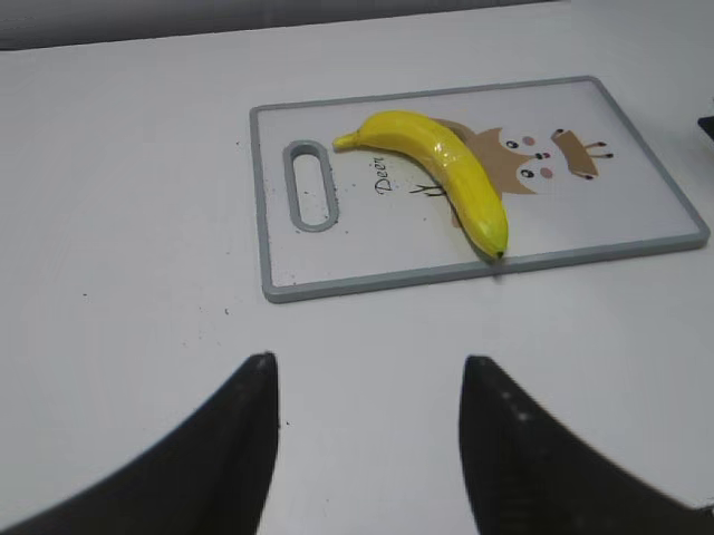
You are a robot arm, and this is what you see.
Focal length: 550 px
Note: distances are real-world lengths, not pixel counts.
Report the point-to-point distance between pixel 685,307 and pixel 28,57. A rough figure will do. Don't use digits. Sixty-seven centimetres.
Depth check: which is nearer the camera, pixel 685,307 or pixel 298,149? Pixel 685,307.
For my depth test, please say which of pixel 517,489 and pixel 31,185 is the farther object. Pixel 31,185.
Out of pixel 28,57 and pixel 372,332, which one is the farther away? Pixel 28,57.
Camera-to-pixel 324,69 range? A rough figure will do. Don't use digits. Fifty-nine centimetres.
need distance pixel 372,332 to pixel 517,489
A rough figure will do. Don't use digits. Thirty-one centimetres.
